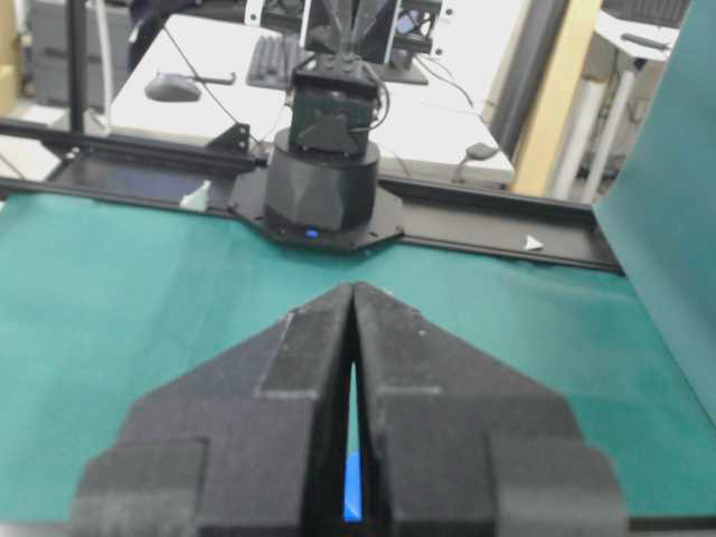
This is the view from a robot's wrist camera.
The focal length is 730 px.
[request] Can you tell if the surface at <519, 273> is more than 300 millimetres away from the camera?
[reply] yes
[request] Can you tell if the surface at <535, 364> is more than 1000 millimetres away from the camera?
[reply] no
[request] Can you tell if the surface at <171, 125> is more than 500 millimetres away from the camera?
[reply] yes
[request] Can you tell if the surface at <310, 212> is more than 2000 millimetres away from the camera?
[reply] no
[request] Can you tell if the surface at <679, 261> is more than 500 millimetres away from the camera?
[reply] yes
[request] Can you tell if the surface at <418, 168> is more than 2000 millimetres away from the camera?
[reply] no
